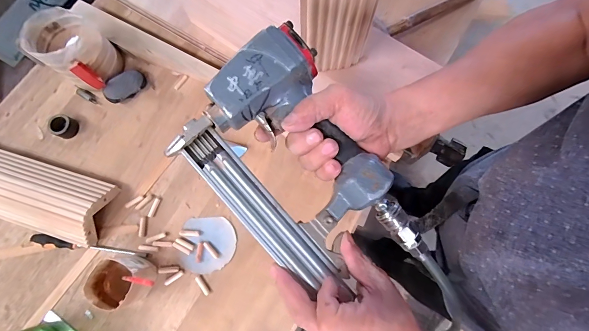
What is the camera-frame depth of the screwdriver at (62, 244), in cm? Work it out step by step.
Edge pixels: (31, 236), (145, 257)
True span across the view ≈ 23.2 cm
Span in the image = √((145 − 31)² + (257 − 236)²) = 116 px
Focal length ≈ 300 px
Distance = focal length × true span ÷ span in the image = 300 × 23.2 ÷ 116 = 60.0 cm
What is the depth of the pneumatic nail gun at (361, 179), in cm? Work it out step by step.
Edge pixels: (229, 60), (427, 260)
True span across the view ≈ 26.8 cm
Span in the image = √((427 − 229)² + (260 − 60)²) = 281 px
Distance = focal length × true span ÷ span in the image = 300 × 26.8 ÷ 281 = 28.6 cm
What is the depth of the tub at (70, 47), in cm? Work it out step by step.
Edge pixels: (26, 20), (118, 73)
True span across the view ≈ 22.5 cm
Span in the image = √((118 − 26)² + (73 − 20)²) = 106 px
Distance = focal length × true span ÷ span in the image = 300 × 22.5 ÷ 106 = 63.7 cm
